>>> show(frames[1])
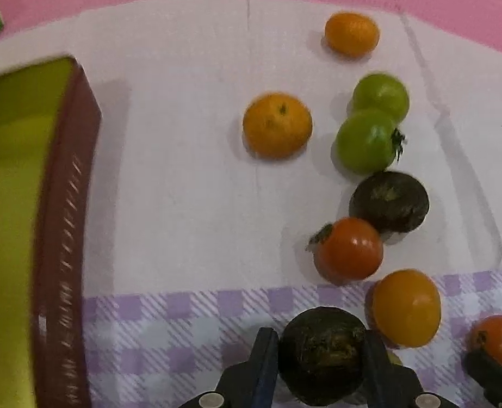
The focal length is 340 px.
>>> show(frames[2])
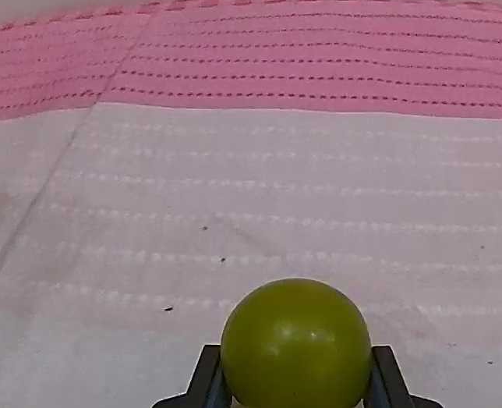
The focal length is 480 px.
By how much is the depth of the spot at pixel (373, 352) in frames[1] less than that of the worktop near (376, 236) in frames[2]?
78 mm
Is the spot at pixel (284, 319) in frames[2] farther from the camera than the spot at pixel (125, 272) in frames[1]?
no
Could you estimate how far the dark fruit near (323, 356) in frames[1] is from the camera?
approx. 105 mm
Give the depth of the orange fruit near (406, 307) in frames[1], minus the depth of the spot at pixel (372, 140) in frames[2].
-82 mm
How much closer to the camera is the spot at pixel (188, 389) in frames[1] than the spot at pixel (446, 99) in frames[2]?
101 mm
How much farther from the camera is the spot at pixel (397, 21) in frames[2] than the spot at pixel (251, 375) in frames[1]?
214 mm
